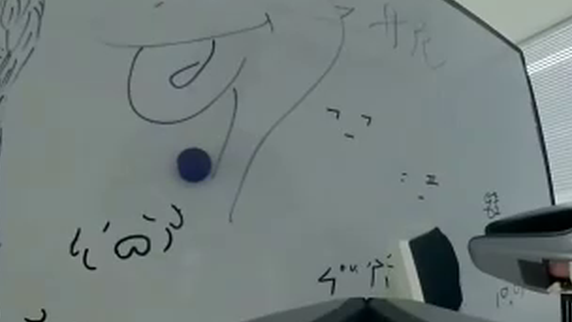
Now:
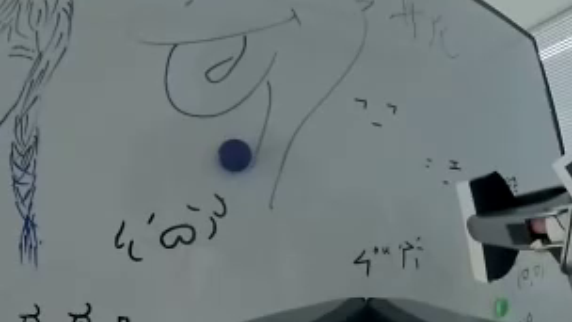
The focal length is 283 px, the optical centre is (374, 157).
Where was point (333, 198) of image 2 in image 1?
[298, 212]
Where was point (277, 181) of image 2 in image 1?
[238, 193]
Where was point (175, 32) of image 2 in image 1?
[142, 35]
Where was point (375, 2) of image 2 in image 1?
[355, 10]
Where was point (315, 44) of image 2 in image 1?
[287, 51]
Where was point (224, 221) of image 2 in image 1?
[181, 233]
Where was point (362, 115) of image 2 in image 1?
[333, 126]
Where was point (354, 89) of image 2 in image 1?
[327, 98]
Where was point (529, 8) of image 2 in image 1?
[518, 22]
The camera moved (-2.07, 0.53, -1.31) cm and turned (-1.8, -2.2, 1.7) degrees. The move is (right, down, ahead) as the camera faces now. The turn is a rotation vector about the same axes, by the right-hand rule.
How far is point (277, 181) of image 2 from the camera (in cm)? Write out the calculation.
In image 1: (238, 193)
Lens distortion: too large to triangulate
Depth ~ 26.0 cm
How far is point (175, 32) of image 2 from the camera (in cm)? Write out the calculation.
In image 1: (142, 35)
Lens distortion: too large to triangulate
Depth ~ 23.3 cm
